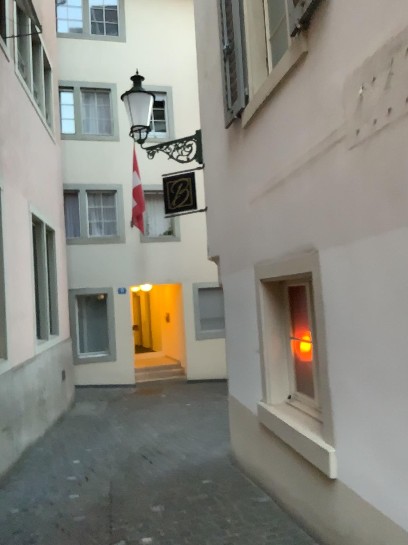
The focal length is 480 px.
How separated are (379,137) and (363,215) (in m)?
0.39

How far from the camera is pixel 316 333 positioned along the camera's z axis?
9.85ft

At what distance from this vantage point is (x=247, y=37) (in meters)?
4.14

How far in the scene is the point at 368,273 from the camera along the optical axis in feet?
7.76

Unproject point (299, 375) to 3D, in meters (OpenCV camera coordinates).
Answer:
(0.76, 0.82, 3.85)

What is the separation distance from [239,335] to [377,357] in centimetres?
243

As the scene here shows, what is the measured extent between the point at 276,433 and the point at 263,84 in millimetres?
2709

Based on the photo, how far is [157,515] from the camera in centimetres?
384

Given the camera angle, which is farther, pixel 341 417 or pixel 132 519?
pixel 132 519

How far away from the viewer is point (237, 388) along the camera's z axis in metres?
4.78

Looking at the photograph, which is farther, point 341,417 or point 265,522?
point 265,522

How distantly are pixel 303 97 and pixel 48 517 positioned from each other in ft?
12.4

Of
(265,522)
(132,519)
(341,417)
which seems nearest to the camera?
(341,417)

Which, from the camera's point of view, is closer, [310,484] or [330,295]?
[330,295]

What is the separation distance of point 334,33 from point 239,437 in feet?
12.3

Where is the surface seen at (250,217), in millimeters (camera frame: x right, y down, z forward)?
(409, -485, 4219)

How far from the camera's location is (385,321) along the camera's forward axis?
7.31ft

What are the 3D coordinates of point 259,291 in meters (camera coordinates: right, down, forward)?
(0.49, 0.16, 4.29)

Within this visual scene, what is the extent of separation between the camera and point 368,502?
245cm

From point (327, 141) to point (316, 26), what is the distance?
2.37 feet

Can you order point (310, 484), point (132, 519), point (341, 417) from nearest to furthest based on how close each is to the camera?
1. point (341, 417)
2. point (310, 484)
3. point (132, 519)

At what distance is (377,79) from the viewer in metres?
2.17

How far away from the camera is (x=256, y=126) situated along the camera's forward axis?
4000 mm
